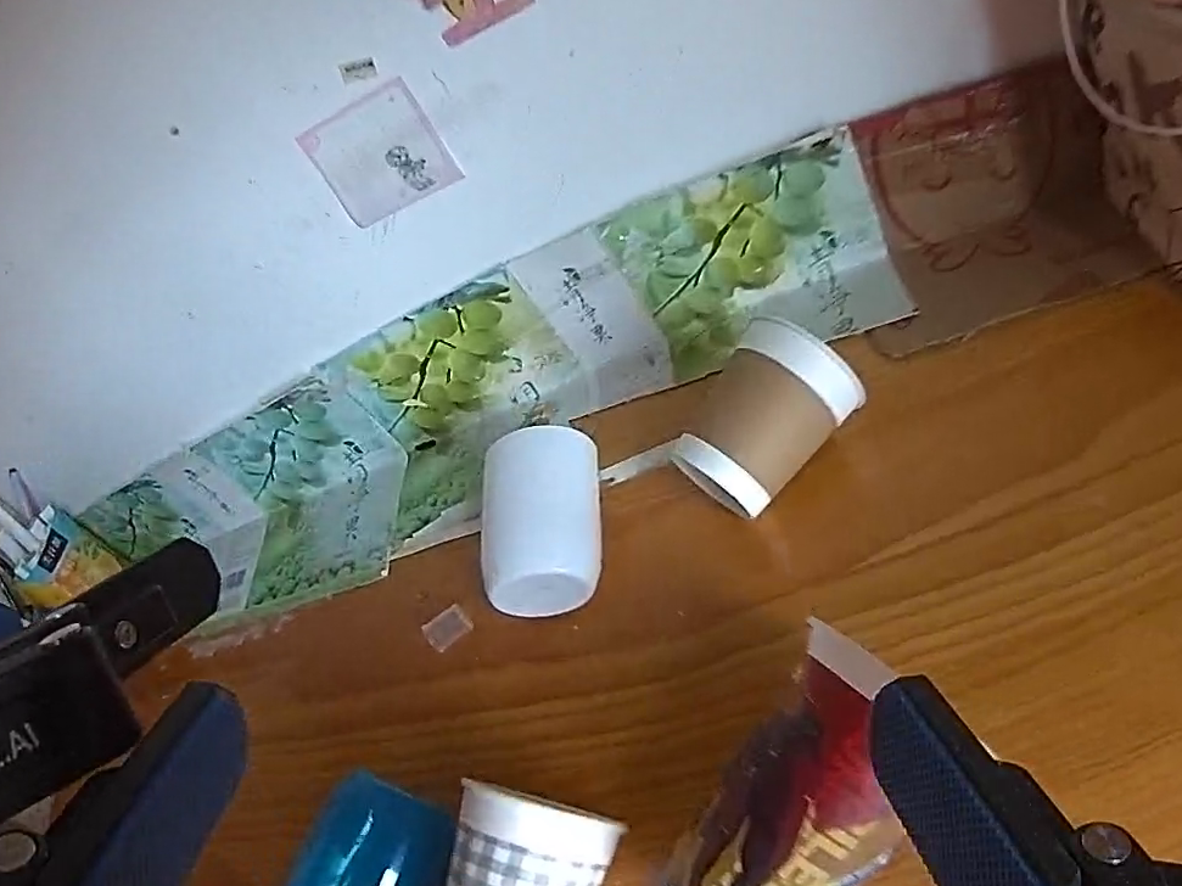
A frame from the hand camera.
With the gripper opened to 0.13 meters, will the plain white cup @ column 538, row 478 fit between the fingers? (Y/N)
Y
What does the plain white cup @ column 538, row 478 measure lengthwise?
0.100 meters
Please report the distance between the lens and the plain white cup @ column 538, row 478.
0.385 meters
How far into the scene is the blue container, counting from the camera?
0.296 meters
